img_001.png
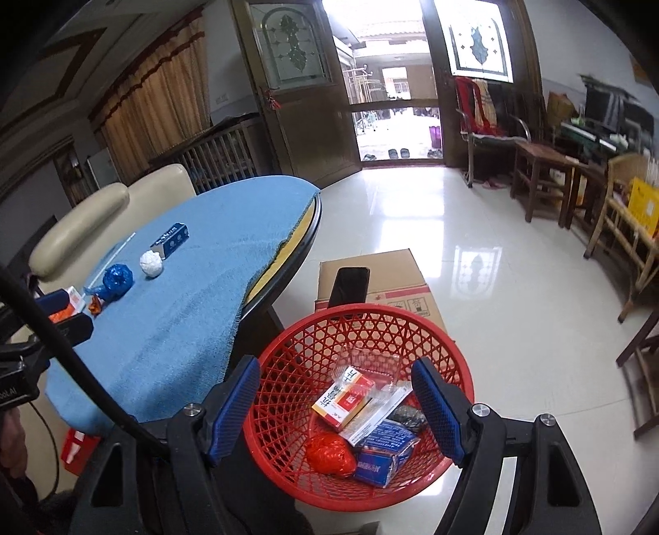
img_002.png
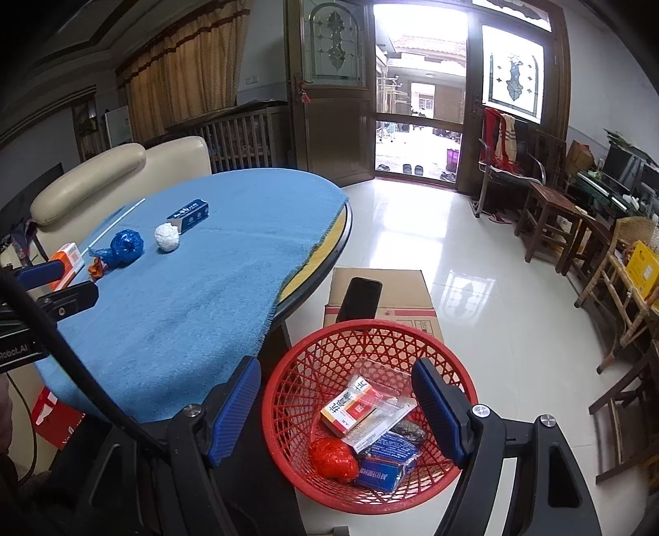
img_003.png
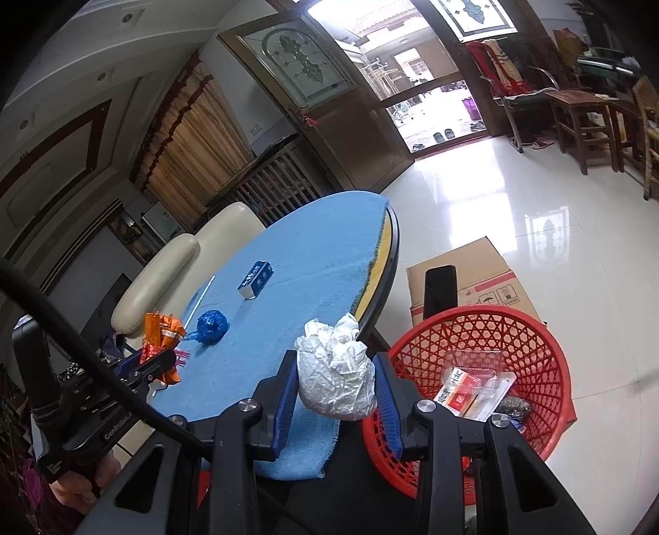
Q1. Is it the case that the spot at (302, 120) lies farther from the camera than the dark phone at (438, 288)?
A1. Yes

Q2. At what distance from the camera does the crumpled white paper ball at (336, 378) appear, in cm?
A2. 10.9

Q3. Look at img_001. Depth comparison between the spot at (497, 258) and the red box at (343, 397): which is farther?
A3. spot at (497, 258)

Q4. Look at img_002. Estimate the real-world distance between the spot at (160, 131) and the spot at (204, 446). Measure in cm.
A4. 441.8

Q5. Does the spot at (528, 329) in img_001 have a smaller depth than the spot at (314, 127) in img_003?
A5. Yes

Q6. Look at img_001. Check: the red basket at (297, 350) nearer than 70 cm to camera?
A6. Yes

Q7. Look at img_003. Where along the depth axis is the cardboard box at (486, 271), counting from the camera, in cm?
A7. 46.2

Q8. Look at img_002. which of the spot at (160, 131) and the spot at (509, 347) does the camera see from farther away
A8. spot at (160, 131)

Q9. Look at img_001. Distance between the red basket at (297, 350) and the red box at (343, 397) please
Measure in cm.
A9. 8.9

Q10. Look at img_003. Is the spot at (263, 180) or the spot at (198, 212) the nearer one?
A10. spot at (263, 180)

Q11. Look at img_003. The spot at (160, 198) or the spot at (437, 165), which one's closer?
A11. spot at (437, 165)

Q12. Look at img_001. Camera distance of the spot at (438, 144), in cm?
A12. 247.2

